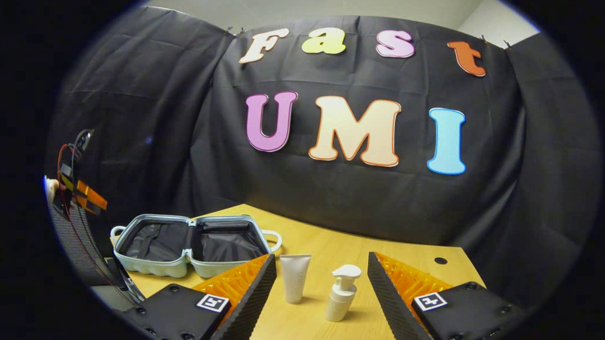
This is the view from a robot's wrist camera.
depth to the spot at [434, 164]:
57.4 centimetres
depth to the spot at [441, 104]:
58.4 centimetres
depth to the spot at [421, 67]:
62.9 centimetres
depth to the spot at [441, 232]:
56.2 centimetres
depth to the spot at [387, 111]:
66.5 centimetres
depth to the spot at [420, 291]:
6.5 centimetres
